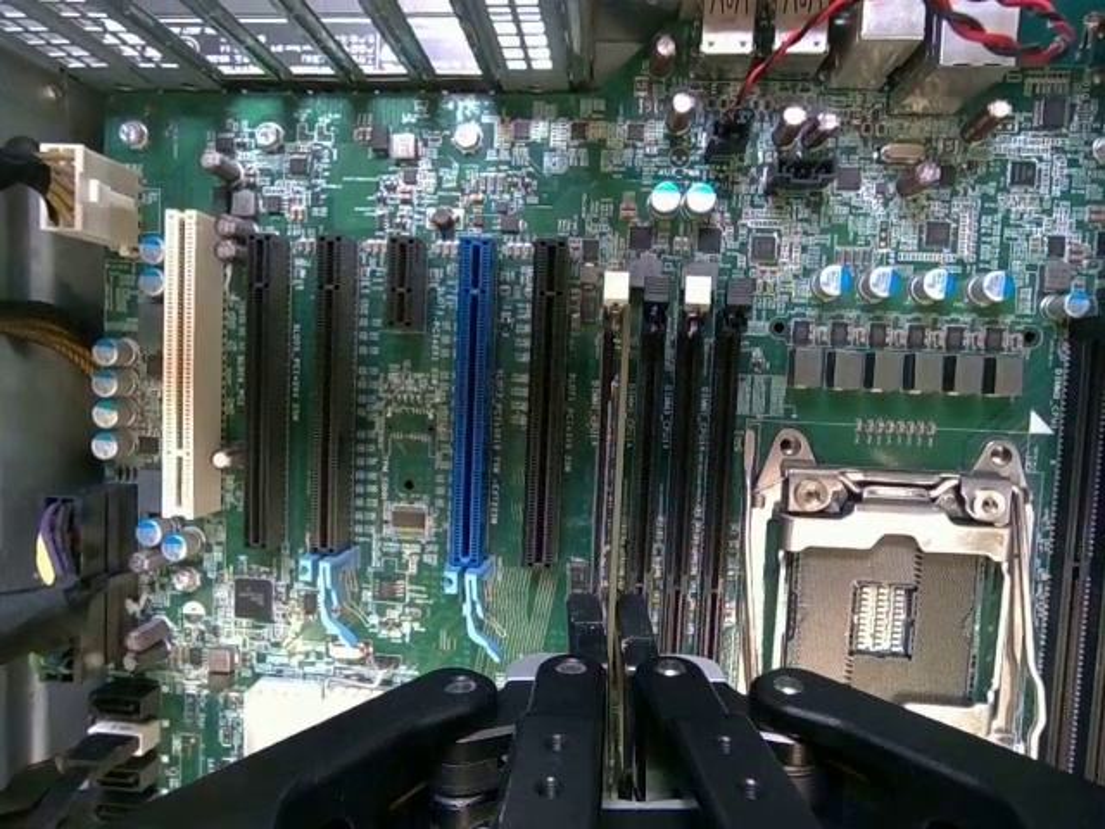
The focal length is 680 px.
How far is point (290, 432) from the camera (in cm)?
19.8
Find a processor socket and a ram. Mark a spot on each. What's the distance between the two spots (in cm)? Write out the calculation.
Processor socket: at (890, 596), depth ≈ 18.4 cm
Ram: at (613, 501), depth ≈ 18.1 cm
Gap across the image ≈ 8.0 cm
Depth gap = 18.4 - 18.1 = 0.3 cm
Straight-line distance = sqrt(gap across the image^2 + depth gap^2) = sqrt(8.0^2 + 0.3^2) = 8.0 cm
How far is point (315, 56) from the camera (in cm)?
17.5
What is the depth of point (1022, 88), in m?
0.177
